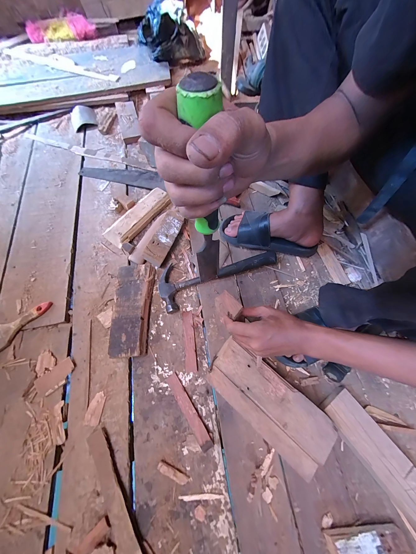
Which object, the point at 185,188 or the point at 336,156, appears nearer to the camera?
the point at 185,188

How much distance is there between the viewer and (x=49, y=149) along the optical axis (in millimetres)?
731

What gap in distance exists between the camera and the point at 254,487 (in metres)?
0.361

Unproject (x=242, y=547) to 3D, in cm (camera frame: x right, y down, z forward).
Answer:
(6.0, 46.4, 34.2)

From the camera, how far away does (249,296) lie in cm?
51.4

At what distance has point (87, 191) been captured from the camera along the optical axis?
0.641 metres

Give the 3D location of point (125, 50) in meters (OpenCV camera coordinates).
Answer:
(-0.344, -0.945, 0.830)

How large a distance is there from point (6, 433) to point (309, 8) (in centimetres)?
94.6

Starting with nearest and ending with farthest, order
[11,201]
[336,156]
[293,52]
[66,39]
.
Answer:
[336,156], [293,52], [11,201], [66,39]

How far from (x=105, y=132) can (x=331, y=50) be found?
0.740m

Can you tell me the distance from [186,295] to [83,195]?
0.479 metres

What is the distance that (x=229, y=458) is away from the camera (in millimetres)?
383

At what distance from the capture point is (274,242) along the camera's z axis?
0.532 m

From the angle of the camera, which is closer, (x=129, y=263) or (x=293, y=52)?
(x=293, y=52)

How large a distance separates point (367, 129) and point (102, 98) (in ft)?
3.054

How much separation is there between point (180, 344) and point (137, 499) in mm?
279

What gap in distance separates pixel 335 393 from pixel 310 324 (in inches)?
8.15

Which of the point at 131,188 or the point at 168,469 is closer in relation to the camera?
the point at 168,469

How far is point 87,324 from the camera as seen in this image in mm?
493

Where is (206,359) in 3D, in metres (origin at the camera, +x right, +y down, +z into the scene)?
(-0.004, 0.190, 0.459)

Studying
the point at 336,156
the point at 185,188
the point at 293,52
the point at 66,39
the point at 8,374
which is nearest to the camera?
the point at 185,188

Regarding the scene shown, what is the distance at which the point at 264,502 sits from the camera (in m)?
0.361

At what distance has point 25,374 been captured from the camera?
44.7cm
